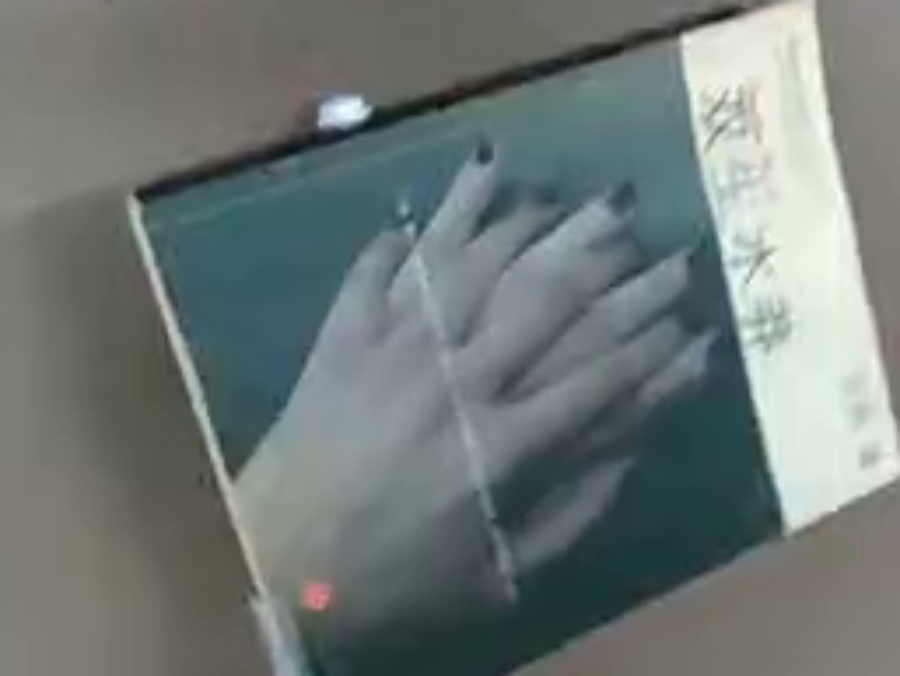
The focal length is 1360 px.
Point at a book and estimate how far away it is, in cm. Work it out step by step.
Position in the image: (527, 341)
Edge pixels: (465, 88), (627, 610)
Apparent span = sqrt((627 - 465)^2 + (610 - 88)^2) = 547 px
True span: about 16.5 cm
Distance from the camera = focal length * true span / apparent span = 1360 * 16.5 / 547 = 41.0 cm
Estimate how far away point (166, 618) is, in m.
0.384
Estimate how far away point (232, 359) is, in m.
0.342
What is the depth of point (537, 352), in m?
0.391
